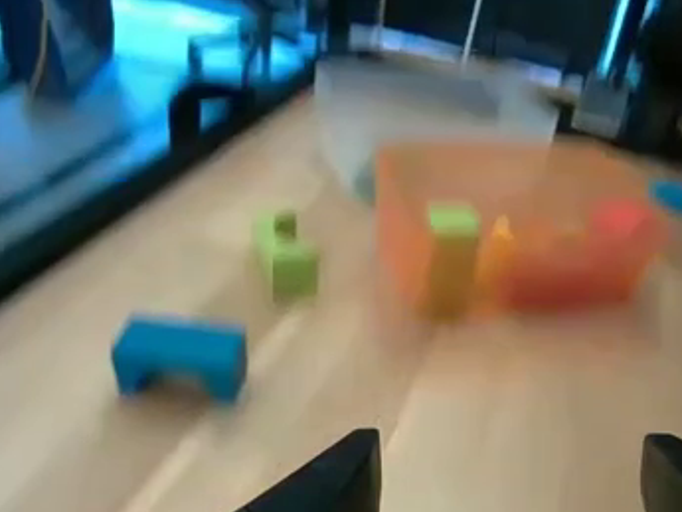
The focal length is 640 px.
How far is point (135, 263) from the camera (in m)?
0.42
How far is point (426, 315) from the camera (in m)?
0.42
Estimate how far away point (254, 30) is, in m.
3.19
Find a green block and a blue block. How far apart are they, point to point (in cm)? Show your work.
Green block: at (287, 256), depth ≈ 40.0 cm
Blue block: at (165, 346), depth ≈ 32.6 cm
Difference in the image plane ≈ 7.3 cm
Depth difference = 40.0 − 32.6 = 7.4 cm
Straight-line distance = √(difference in the image plane² + depth difference²) = √(7.3² + 7.4²) = 10.4 cm
